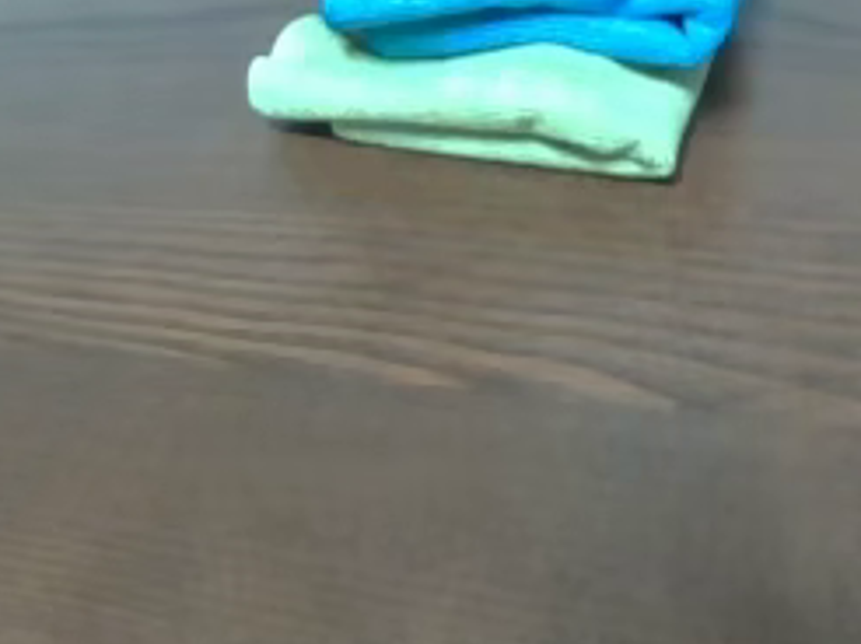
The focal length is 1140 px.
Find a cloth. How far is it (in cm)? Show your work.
Pixel: (533, 106)
Edges: (250, 68), (684, 123)
Span in pixels = sqrt((684 - 250)^2 + (123 - 68)^2) = 437 px
Physical span: about 16.1 cm
Distance = focal length * physical span / span in pixels = 1140 * 16.1 / 437 = 42.0 cm
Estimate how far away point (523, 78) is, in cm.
38.9
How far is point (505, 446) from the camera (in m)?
0.314
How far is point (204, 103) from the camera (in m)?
0.474
